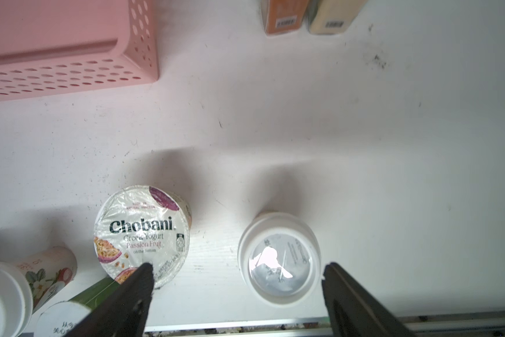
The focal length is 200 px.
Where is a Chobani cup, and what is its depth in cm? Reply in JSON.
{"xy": [144, 217], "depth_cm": 19.2}
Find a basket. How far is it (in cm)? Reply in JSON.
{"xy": [48, 41], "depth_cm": 24.8}
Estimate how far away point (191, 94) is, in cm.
24.2
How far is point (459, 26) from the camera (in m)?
0.227
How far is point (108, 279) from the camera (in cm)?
23.3
